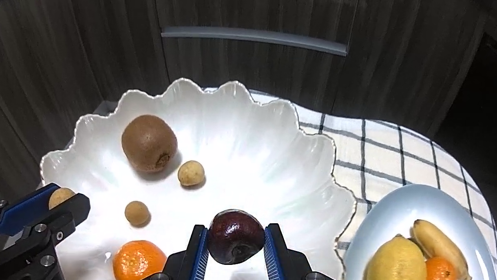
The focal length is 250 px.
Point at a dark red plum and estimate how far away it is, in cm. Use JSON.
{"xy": [236, 243], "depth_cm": 11.2}
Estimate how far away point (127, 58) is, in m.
0.84
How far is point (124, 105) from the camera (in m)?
0.27
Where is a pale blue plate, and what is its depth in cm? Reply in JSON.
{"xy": [448, 203], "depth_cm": 21.7}
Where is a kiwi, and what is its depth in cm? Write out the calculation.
Position in the image: (149, 143)
Endpoints: (129, 163), (167, 124)
Size in the image = sqrt((167 - 129)^2 + (163 - 124)^2) = 54 px
Actual size: about 5.6 cm
Distance = focal length * actual size / size in the image = 250 * 5.6 / 54 = 25.9 cm
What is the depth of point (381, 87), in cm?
68.4
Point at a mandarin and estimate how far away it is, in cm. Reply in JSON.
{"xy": [139, 263], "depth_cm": 17.1}
